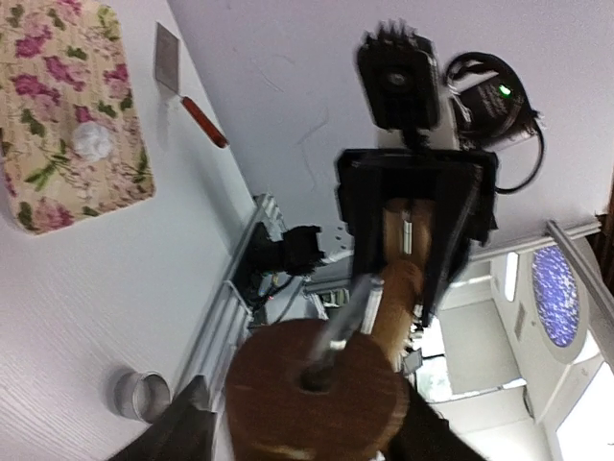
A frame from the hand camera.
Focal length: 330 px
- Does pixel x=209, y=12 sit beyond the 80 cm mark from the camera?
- No.
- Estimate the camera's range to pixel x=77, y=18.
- 29.7 cm.
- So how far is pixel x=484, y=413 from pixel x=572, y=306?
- 237.1 cm.
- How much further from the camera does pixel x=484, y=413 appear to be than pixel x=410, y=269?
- 337.4 cm.
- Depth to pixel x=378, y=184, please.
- 17.0 cm.
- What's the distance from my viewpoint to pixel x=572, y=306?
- 211.0 cm.
